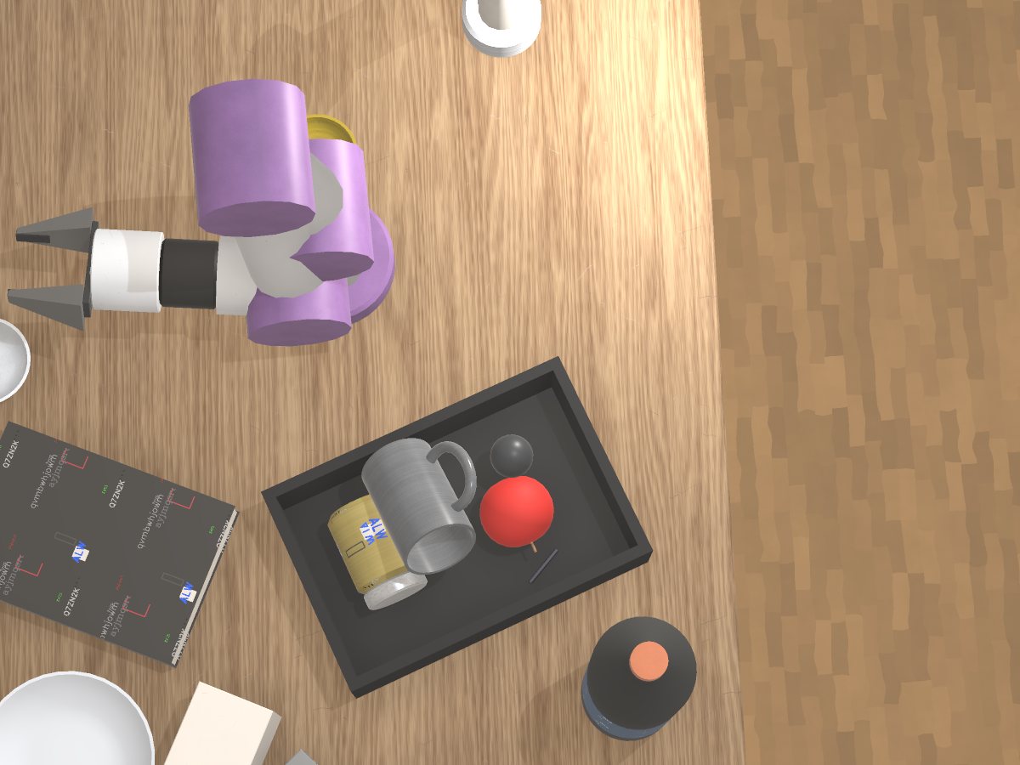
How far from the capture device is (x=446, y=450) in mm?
1975

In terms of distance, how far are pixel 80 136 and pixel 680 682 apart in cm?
82.8

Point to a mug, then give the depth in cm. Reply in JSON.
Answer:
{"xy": [422, 503], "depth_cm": 194.9}

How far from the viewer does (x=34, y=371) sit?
83.28 inches

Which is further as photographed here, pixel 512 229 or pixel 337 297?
pixel 512 229

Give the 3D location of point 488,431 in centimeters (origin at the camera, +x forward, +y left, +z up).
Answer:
(210.0, 2.1, -4.6)

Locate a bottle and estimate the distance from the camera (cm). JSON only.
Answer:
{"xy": [637, 678], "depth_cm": 176.0}

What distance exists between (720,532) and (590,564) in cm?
12.7

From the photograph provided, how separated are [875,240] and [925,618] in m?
0.507

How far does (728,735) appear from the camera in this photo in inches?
80.32

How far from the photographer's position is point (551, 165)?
85.08 inches

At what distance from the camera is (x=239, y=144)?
5.782ft

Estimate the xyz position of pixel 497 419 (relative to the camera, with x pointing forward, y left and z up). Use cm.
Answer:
(210.2, 1.2, -3.5)

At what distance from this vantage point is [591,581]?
201.4 centimetres

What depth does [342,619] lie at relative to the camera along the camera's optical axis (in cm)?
206.0

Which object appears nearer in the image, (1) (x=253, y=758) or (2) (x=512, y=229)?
(1) (x=253, y=758)

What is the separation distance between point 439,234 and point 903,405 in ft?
3.208

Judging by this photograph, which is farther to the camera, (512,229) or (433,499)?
(512,229)

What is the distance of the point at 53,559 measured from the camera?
6.696 ft
